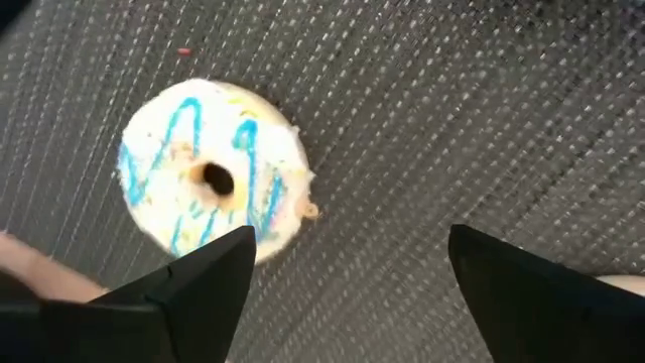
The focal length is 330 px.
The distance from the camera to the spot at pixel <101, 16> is 14 cm.
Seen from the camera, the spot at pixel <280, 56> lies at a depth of 14 cm.
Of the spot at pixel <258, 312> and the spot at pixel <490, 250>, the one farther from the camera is the spot at pixel <258, 312>.
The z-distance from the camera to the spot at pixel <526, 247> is 15 cm.
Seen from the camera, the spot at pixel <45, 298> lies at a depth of 20 cm.
